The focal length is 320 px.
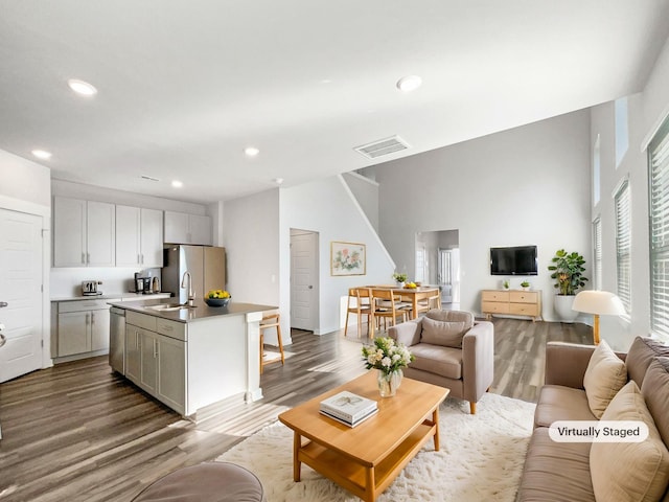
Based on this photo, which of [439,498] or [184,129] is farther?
[184,129]

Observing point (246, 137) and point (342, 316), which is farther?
point (342, 316)

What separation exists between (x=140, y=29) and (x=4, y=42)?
31.9 inches

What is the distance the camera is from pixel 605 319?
4375 mm

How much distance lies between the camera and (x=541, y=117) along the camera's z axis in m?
2.76

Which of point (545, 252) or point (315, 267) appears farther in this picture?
point (545, 252)

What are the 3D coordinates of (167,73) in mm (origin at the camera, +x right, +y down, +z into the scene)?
(-1071, -1138, 2031)

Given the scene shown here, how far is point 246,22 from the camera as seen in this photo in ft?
5.27

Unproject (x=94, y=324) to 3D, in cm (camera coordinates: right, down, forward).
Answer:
(-349, 107, 460)

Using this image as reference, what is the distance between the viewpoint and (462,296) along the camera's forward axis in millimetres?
8125

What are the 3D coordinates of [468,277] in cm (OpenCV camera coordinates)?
(340, 67, 801)

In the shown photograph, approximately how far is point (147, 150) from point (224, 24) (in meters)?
2.30

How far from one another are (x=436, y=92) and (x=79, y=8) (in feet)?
6.93

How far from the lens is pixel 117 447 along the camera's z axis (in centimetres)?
232

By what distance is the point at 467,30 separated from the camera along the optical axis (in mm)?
1683

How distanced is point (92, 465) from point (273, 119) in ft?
9.37

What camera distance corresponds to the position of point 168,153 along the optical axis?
11.5 ft

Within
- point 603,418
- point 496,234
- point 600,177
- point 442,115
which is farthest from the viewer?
point 496,234

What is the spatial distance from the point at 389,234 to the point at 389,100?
733cm

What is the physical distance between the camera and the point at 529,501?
1.23m

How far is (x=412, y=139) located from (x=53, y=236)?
16.1 feet

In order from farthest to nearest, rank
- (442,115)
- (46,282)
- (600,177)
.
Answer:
(600,177) → (46,282) → (442,115)

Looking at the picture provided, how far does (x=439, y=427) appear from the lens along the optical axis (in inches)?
93.4
